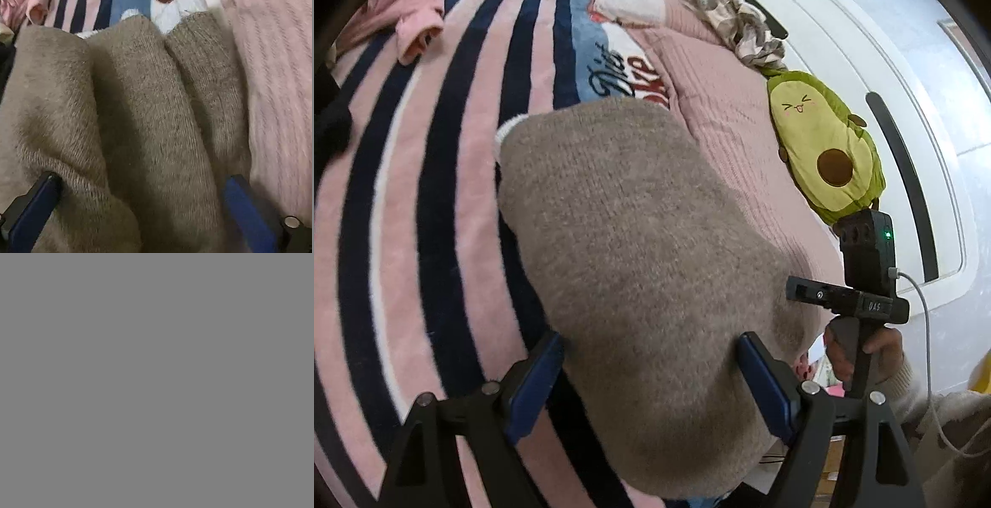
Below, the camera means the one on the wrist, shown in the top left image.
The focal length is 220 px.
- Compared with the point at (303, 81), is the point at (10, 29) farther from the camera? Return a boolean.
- true
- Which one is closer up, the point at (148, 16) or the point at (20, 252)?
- the point at (20, 252)
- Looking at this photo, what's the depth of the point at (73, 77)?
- 5.0 in
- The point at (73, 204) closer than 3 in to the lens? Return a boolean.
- false
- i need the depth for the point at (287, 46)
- 4.2 in
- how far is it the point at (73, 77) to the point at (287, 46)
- 5.3 in
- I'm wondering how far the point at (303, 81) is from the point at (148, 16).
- 7.7 in
